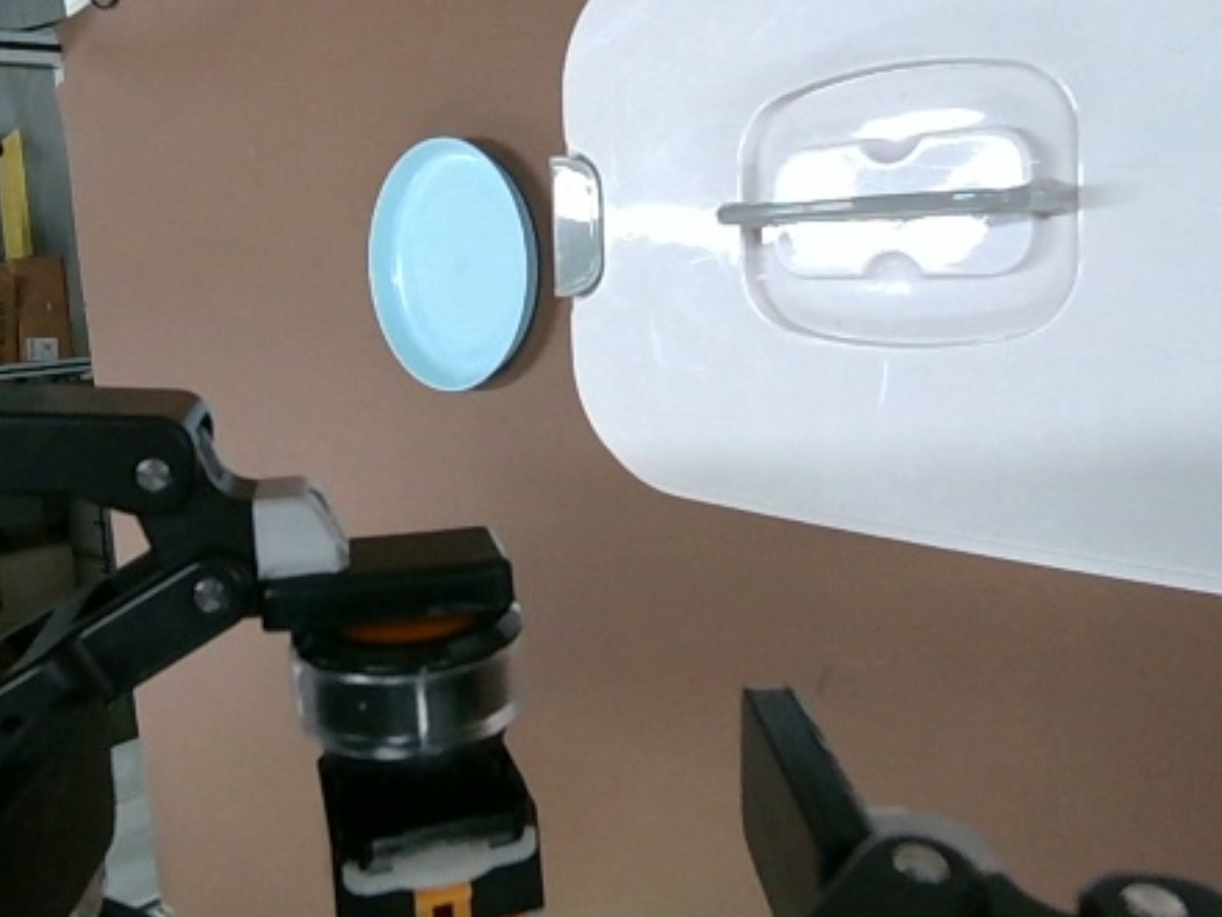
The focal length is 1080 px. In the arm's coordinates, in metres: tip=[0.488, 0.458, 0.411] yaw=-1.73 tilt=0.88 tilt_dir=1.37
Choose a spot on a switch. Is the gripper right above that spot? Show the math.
Switch: at (414, 771)
Spot straight below the gripper: (1106, 457)
Error right in the picture: about 0.031 m (measured parallel to the ground, though from here the point appears left of the landing spot)
Error up in the picture: about 0.011 m (measured parallel to the ground, though from here the point appears below the landing spot)
Picture right, in the arm's axes = (cos(yaw), sin(yaw)) = (cos(-1.73), sin(-1.73)) = (-0.159, -0.987)
Picture up, in the arm's axes = (-sin(yaw), cos(yaw)) = (0.987, -0.159)
Move = error right * picture right + error up * picture up = 0.031 * (-0.159, -0.987) + 0.011 * (0.987, -0.159) = (0.006, -0.032) m
Goal = tip + move = (0.488, 0.458) + (0.006, -0.032) = (0.494, 0.426) m
Length of the move = sqrt(0.006^2 + (-0.032)^2) = 0.033 m
Lined up (within 0.02 m)? 0.033 >= 0.02, so no
